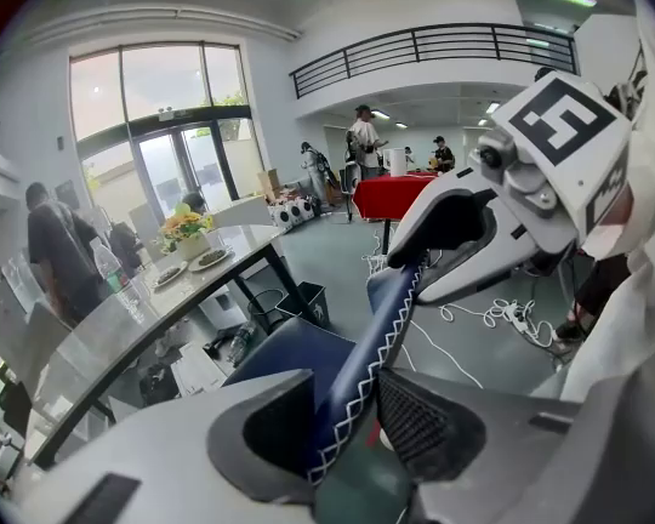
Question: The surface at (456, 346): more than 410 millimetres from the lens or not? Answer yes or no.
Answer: Yes

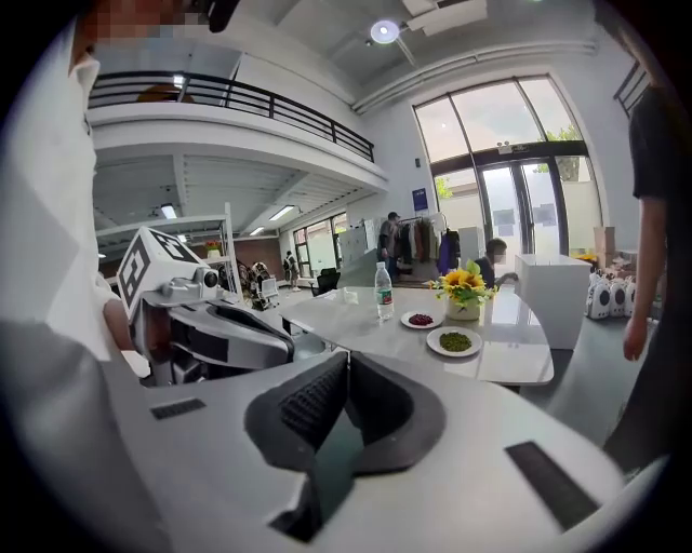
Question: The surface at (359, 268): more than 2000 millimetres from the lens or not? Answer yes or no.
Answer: Yes

